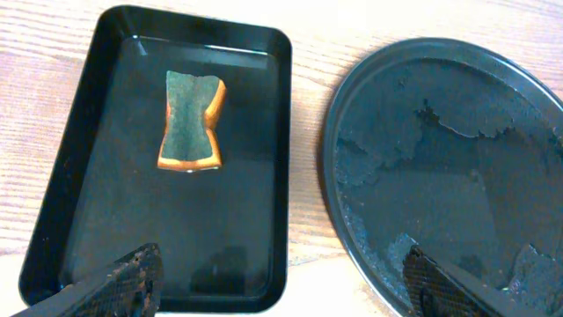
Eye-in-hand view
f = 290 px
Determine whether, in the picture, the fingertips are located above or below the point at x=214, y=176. In the picture, the fingertips are below the point at x=214, y=176.
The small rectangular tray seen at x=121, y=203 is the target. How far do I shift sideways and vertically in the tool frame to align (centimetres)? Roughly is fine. It's 15 cm left and 8 cm down in the gripper's frame.
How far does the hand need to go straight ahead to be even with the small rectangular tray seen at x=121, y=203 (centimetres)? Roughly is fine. 14 cm ahead.
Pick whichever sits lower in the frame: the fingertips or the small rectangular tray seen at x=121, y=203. In the frame, the fingertips appear lower than the small rectangular tray seen at x=121, y=203.
